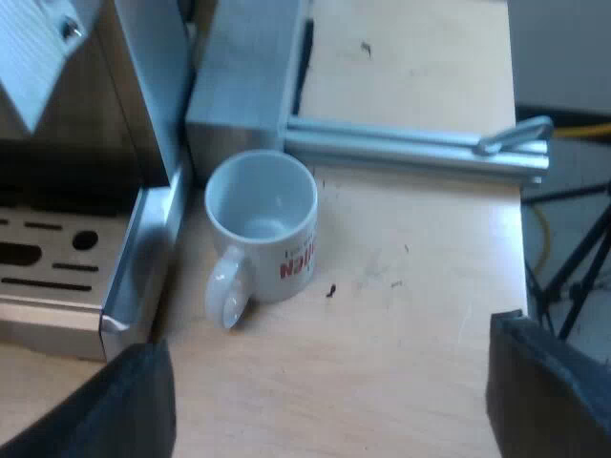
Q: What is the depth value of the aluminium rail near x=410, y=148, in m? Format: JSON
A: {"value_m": 0.529}
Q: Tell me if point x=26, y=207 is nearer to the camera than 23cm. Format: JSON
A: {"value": false}
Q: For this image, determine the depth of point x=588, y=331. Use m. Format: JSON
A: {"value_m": 1.321}
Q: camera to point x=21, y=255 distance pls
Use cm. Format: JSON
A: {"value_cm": 43.8}
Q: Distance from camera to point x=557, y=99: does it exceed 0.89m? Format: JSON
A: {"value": true}
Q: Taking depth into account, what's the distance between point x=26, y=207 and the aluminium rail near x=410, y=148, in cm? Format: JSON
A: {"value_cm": 32.4}
